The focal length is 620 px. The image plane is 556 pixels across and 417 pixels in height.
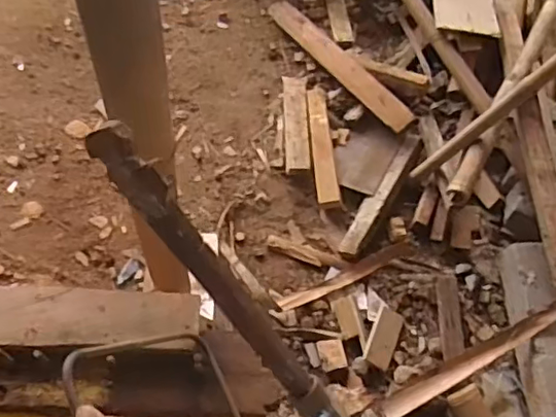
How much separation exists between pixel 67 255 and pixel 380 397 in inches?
32.60

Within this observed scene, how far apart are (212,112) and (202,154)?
143 mm

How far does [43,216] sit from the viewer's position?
1584 mm

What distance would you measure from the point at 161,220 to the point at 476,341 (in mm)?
1262

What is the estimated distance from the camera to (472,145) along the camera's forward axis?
1.398 meters

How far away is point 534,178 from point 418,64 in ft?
1.772

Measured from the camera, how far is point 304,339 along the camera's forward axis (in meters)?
1.462

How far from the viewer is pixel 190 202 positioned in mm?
1606

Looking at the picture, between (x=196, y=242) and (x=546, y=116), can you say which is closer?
(x=196, y=242)

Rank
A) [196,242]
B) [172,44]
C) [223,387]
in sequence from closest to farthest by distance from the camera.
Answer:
[196,242] < [223,387] < [172,44]

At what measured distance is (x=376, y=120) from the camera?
5.553ft

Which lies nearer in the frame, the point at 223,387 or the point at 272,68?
the point at 223,387

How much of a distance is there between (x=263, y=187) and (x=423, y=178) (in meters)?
0.422

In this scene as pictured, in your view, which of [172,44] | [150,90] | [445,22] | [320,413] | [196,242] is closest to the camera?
[196,242]

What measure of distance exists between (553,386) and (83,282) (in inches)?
43.32

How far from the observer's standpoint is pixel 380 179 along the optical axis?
1.608 metres

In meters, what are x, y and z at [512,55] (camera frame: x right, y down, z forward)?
(0.629, -0.412, 1.627)

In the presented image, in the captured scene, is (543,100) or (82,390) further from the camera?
(543,100)

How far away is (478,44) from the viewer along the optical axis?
1638 mm

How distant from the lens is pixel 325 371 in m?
1.391

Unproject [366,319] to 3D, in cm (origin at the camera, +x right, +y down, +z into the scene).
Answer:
(20.9, 26.4, 145.9)

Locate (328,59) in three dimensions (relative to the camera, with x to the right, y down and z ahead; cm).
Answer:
(14.8, -43.2, 177.4)

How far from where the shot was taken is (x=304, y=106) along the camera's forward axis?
67.55 inches
